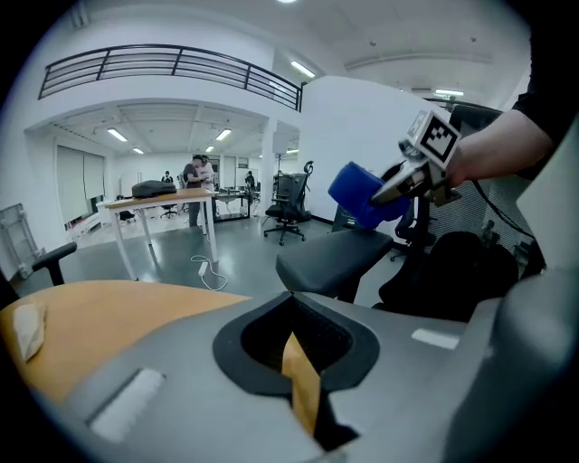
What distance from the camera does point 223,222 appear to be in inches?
108.64

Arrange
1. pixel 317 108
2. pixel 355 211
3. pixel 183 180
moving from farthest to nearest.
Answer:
pixel 317 108 → pixel 183 180 → pixel 355 211

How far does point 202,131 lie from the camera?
124.65 inches

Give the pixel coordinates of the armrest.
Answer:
(339,263)

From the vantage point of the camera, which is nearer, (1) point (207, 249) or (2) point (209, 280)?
(2) point (209, 280)

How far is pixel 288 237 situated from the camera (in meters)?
2.241

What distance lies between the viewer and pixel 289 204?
2053mm

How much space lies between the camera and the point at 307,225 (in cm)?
294.8

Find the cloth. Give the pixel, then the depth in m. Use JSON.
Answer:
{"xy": [362, 194], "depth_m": 0.245}

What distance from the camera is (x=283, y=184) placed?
2.822m

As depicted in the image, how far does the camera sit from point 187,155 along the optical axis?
4813 millimetres

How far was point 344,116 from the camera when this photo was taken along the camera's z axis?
230.1 centimetres

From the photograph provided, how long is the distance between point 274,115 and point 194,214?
2.829 metres

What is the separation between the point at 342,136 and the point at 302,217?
2.043m

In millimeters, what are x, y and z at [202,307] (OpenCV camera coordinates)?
(-112, 103, 138)

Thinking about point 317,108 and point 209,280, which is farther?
point 317,108

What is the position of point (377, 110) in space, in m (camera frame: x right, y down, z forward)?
(1.600, -2.144, 1.801)

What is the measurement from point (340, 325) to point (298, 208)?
1.897m

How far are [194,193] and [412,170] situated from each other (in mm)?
1595
